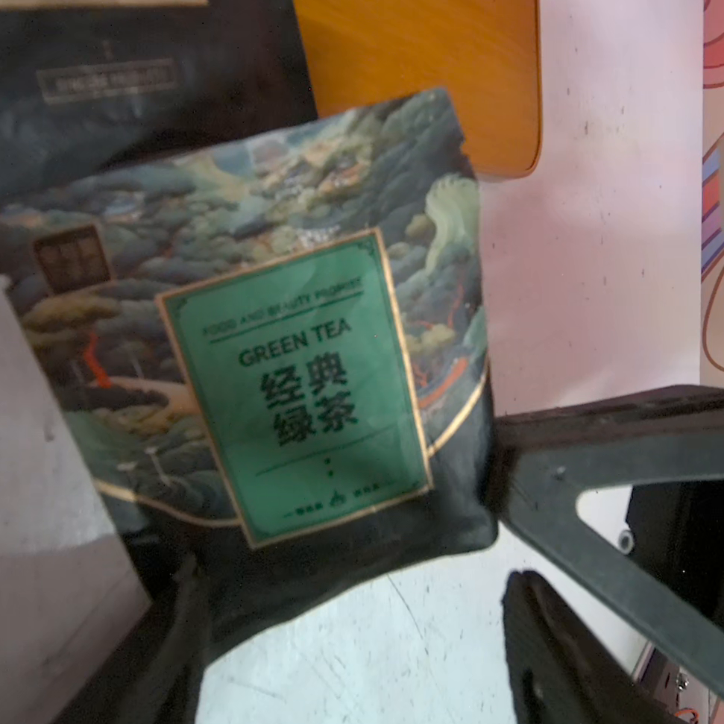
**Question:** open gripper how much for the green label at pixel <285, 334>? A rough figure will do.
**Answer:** 4cm

